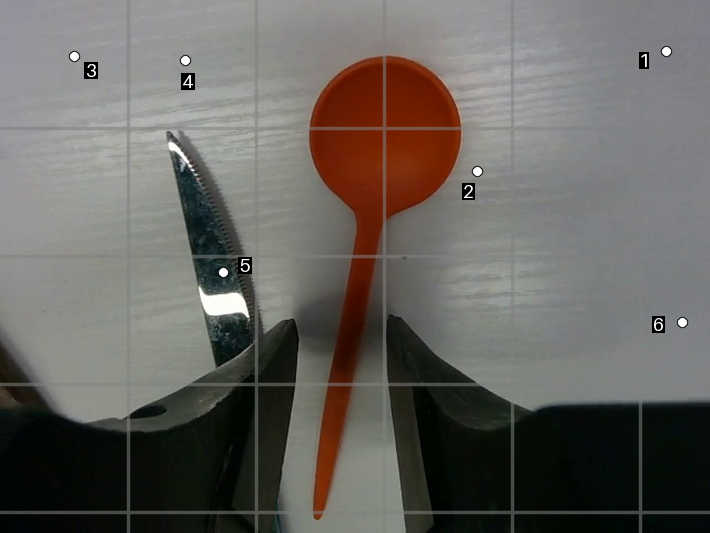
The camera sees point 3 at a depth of 0.13 m.
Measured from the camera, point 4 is 0.13 m away.
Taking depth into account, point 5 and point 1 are 0.15 m apart.
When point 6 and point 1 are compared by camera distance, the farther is point 6.
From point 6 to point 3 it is 0.22 m.
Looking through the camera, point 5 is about 0.15 m away.
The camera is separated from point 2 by 0.14 m.
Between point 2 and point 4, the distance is 0.09 m.
